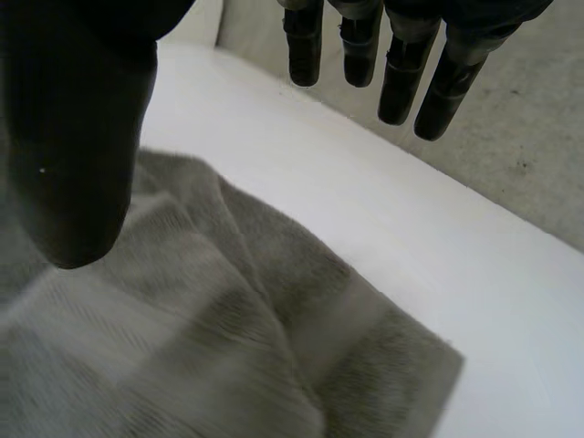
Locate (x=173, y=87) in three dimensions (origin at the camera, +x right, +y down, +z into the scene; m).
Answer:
(-0.199, -0.223, 0.619)

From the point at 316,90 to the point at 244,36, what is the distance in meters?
0.264

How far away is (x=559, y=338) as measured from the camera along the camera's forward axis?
1.352 ft

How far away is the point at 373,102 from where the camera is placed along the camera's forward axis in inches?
28.53

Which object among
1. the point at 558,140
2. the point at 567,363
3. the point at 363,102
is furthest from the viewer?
the point at 363,102

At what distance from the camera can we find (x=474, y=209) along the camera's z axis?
0.579 metres

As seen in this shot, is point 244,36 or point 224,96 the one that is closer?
point 224,96

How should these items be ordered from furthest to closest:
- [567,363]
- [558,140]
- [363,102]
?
[363,102] → [558,140] → [567,363]

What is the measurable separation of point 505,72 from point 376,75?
0.734ft

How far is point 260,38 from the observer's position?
867 mm

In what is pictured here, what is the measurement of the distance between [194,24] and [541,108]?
759 millimetres

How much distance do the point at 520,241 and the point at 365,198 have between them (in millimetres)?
258

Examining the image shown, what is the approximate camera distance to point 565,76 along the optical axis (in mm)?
523

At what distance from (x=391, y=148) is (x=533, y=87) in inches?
9.39

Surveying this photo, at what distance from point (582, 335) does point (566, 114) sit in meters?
0.321

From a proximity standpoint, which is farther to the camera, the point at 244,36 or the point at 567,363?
the point at 244,36

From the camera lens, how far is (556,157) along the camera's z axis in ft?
1.816

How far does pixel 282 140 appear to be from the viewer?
575 mm

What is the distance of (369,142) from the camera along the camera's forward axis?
2.218 ft

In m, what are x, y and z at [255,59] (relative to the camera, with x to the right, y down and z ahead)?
(-0.082, -0.389, 0.892)

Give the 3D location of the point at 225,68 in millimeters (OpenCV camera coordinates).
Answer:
(-140, -328, 798)

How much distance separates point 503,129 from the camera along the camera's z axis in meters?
0.589

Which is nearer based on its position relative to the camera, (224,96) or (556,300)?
(556,300)
